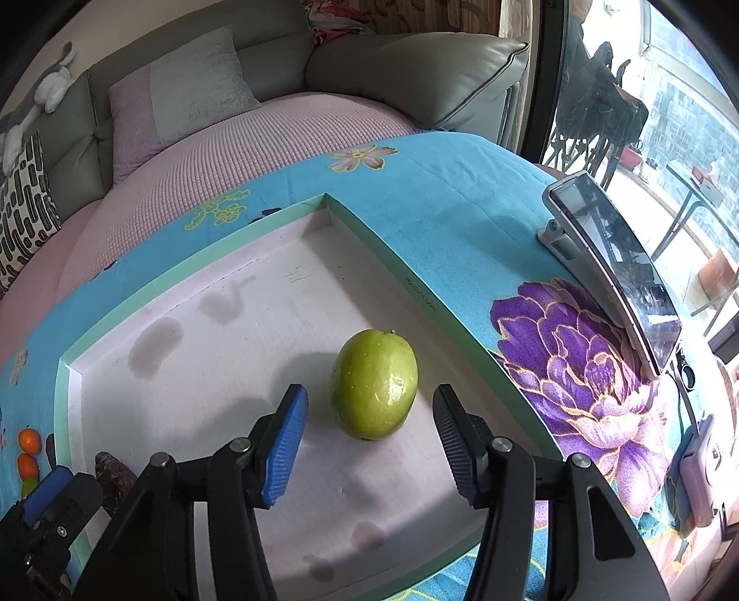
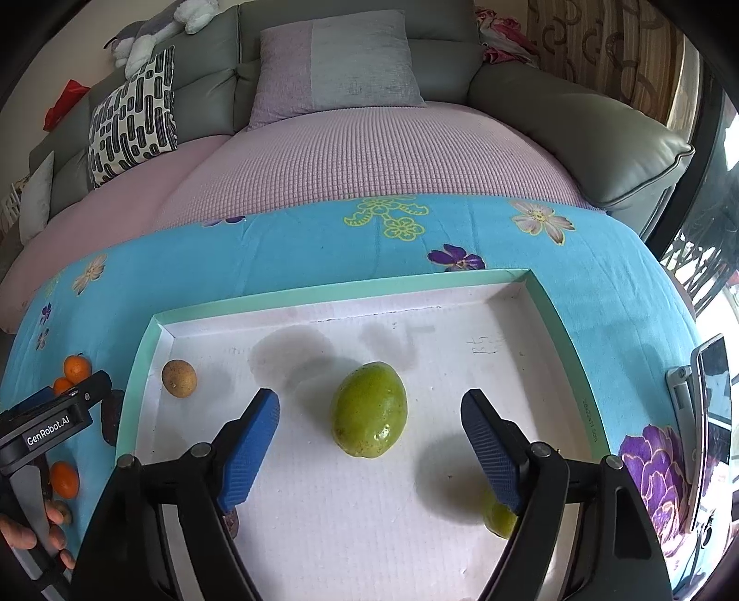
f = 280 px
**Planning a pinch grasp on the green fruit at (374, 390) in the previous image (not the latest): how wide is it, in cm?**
Around 3.8 cm, I'd say.

